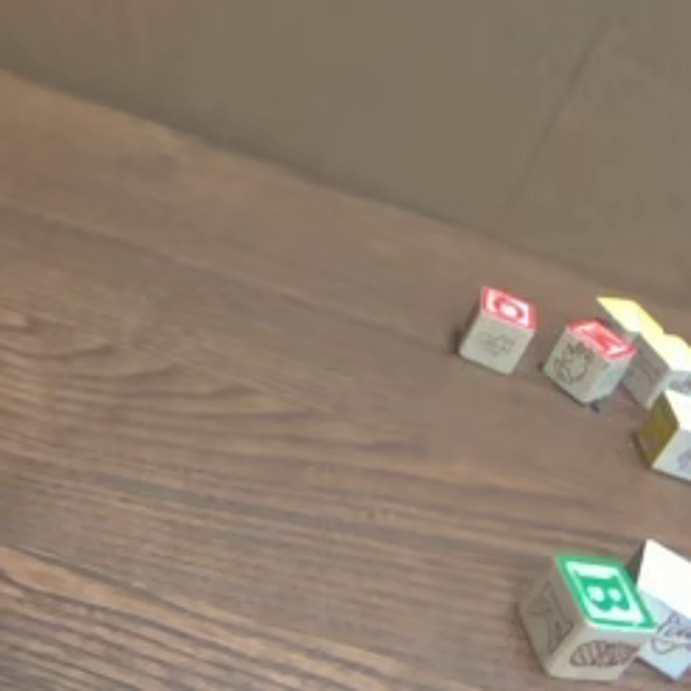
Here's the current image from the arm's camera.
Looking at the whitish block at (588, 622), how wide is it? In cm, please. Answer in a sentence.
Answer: To fit around the whitish block at (588, 622), the fingers should spread 4.1 centimeters.
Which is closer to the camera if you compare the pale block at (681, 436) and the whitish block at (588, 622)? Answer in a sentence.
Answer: Comparing the pale block at (681, 436) with the whitish block at (588, 622), the nearer to the camera is the whitish block.
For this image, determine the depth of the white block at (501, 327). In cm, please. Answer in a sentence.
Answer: From the lens, the white block at (501, 327) is about 47.2 centimeters away.
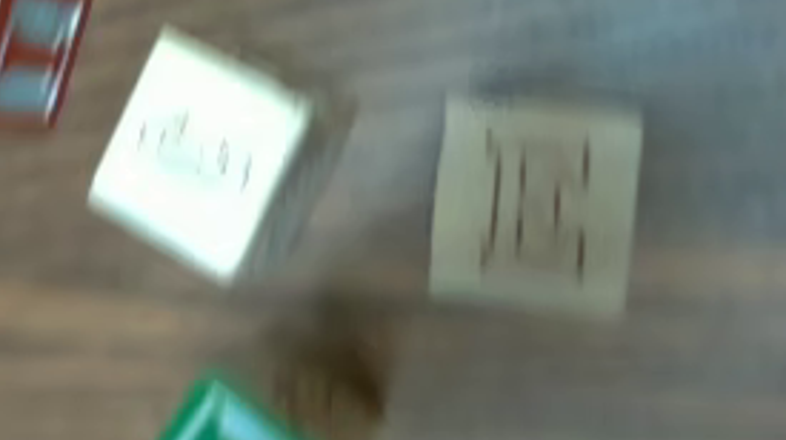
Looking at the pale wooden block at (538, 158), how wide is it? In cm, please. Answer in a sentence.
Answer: To fit around the pale wooden block at (538, 158), the fingers should spread 2.9 centimeters.
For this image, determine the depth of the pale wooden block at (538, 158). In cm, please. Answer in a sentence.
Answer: From the lens, the pale wooden block at (538, 158) is about 13.9 centimeters away.
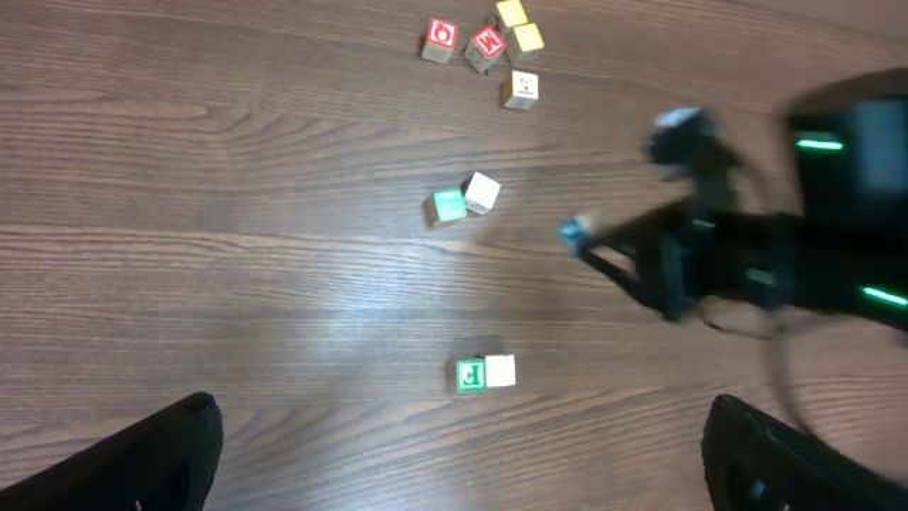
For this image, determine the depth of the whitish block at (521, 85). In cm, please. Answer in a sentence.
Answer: From the lens, the whitish block at (521, 85) is about 50.6 centimeters away.
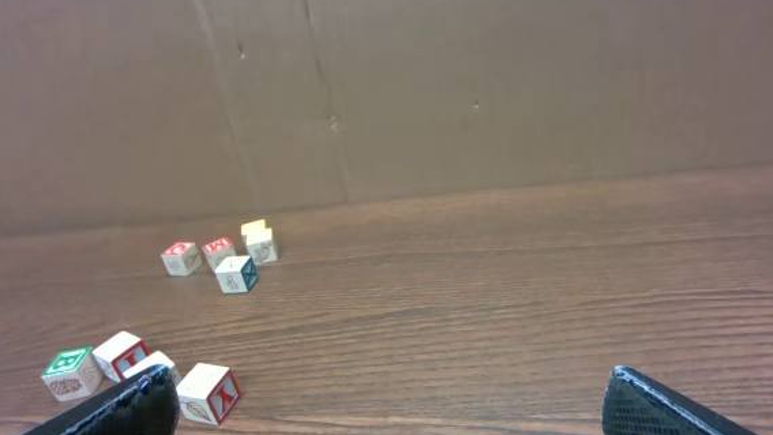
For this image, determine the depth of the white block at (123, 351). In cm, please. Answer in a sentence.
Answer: From the lens, the white block at (123, 351) is about 37.3 centimeters away.
